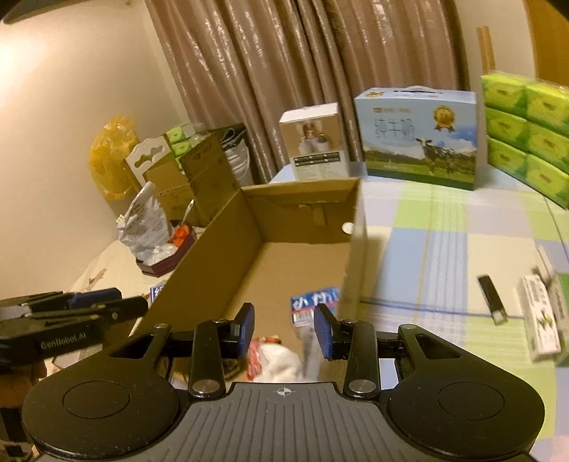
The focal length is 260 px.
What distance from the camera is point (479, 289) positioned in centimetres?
31.3

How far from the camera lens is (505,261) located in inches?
12.84

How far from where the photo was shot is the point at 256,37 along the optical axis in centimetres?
118.8

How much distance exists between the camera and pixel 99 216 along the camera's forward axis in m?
1.388

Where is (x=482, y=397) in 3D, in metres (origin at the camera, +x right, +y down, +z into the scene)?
(0.048, 0.037, 0.043)

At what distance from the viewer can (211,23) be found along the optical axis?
1.177m

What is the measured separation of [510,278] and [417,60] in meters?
1.277

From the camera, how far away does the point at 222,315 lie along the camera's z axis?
0.414 metres

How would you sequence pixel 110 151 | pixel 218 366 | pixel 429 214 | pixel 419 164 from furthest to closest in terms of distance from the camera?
1. pixel 110 151
2. pixel 419 164
3. pixel 429 214
4. pixel 218 366

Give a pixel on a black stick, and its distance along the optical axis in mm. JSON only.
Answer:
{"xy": [493, 299], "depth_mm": 286}

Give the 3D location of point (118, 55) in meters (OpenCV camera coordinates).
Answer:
(-1.137, -1.316, 1.204)

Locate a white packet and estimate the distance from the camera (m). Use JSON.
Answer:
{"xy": [281, 361], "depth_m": 0.272}

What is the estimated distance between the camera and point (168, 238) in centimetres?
115.9

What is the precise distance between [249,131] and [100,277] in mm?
1275

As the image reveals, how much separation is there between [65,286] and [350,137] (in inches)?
75.35

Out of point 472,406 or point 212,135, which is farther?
point 212,135

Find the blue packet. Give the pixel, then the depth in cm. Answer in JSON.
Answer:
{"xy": [301, 305], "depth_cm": 35.5}

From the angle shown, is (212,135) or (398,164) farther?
(212,135)

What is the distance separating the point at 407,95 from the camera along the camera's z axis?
45.7cm

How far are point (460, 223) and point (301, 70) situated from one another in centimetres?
130.4
